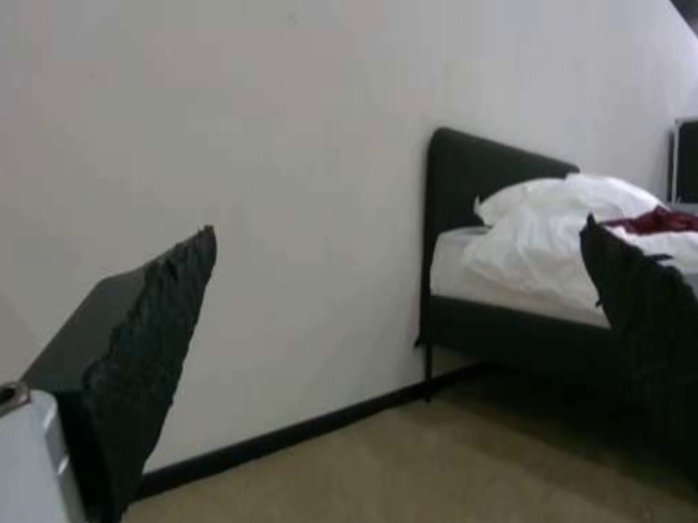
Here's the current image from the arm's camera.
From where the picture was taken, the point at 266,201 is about 52.8 in away.
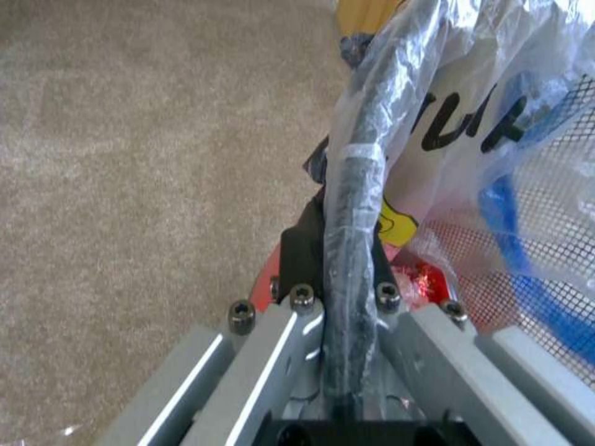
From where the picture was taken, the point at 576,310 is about 7.6 in away.
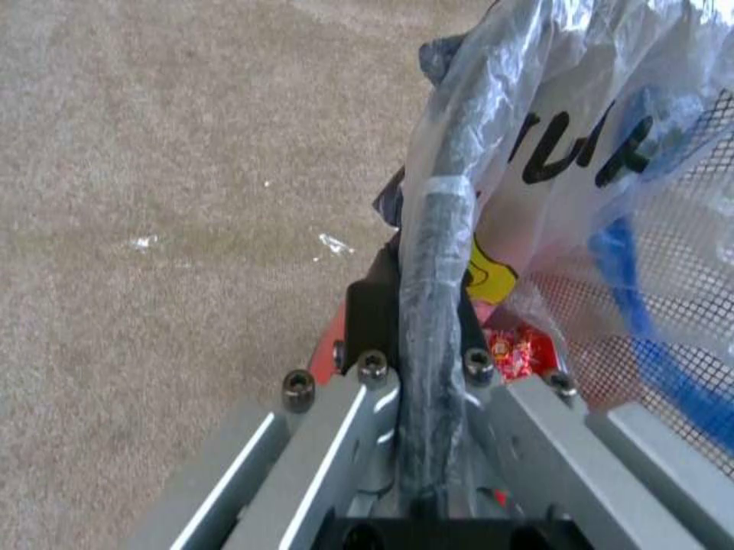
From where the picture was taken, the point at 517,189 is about 6.2 in away.
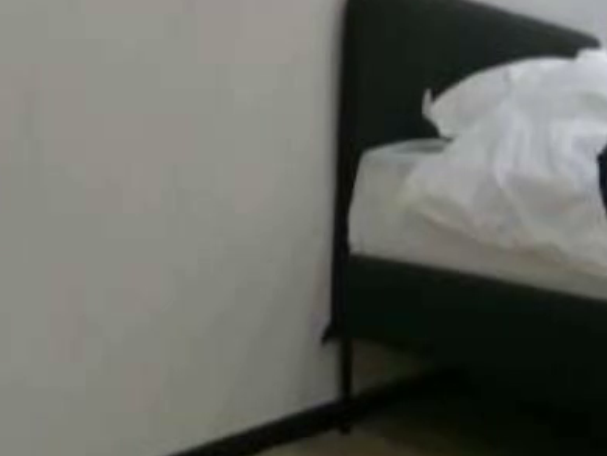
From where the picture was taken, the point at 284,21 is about 65.5 in away.
